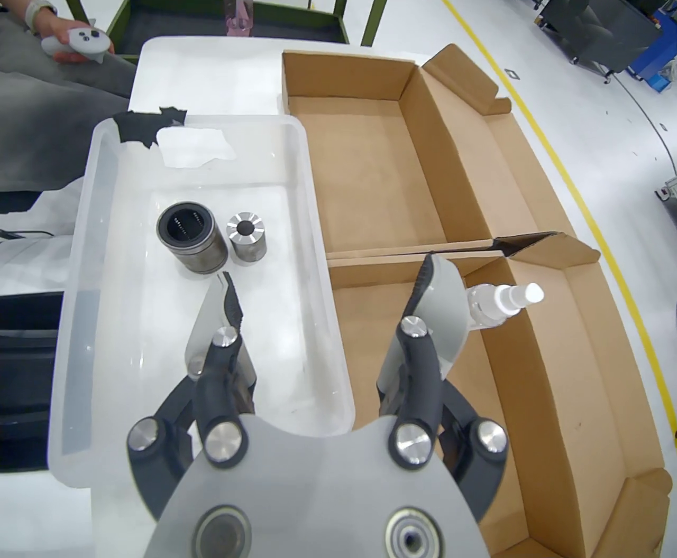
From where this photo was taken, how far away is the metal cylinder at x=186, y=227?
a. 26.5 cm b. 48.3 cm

a. 26.5 cm

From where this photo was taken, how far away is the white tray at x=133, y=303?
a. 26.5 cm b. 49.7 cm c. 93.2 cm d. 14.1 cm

a. 26.5 cm

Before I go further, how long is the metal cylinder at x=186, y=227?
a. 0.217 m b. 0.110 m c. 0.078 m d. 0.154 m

c. 0.078 m

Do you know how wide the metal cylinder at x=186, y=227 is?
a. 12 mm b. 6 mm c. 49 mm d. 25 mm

c. 49 mm

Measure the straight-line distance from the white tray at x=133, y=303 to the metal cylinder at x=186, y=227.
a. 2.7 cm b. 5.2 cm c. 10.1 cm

c. 10.1 cm

